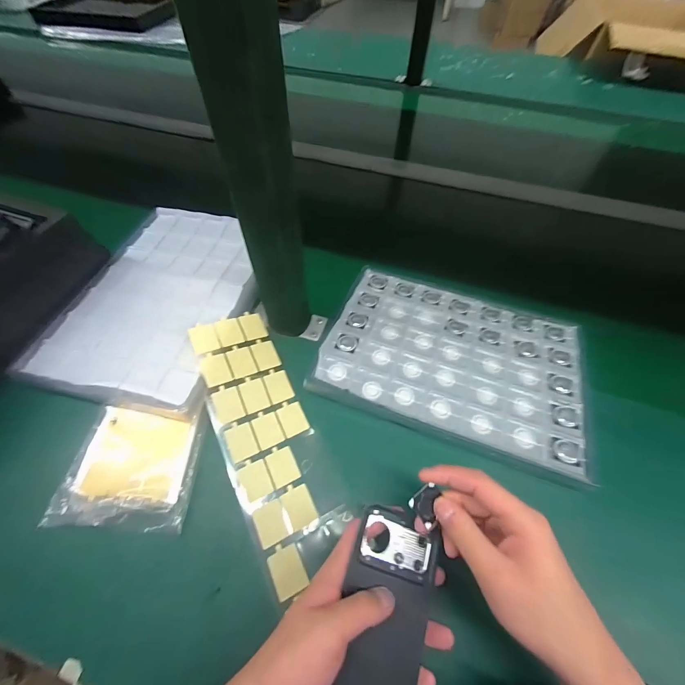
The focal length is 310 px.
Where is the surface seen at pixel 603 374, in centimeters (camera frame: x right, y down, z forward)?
(67.9, 8.3, 81.5)

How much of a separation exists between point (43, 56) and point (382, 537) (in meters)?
1.744

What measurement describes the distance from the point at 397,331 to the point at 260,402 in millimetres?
195

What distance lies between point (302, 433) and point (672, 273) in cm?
87.5

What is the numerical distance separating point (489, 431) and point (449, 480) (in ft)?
0.412

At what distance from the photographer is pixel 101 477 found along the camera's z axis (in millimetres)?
302

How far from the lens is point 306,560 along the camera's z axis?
0.284 meters

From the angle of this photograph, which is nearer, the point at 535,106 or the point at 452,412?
the point at 452,412

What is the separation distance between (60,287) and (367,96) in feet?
3.282

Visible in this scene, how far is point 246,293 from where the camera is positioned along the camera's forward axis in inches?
16.41

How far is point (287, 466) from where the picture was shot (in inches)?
12.79

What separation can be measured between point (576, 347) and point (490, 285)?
708 millimetres

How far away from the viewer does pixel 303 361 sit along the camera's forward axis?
1.278ft

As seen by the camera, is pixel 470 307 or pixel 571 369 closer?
pixel 571 369

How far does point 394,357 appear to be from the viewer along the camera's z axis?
0.390m

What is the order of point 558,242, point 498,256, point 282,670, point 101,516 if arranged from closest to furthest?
point 282,670
point 101,516
point 558,242
point 498,256

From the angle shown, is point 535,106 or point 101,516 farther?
point 535,106

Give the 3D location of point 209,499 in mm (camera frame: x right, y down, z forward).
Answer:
(-130, 153, 306)

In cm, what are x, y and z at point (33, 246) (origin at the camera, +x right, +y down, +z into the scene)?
(-34.7, -10.8, 35.1)

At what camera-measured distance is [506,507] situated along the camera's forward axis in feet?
0.711

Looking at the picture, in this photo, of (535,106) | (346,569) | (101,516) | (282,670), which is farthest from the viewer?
(535,106)

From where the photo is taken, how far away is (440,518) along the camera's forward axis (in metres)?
0.237

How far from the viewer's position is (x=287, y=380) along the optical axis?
37.4 cm
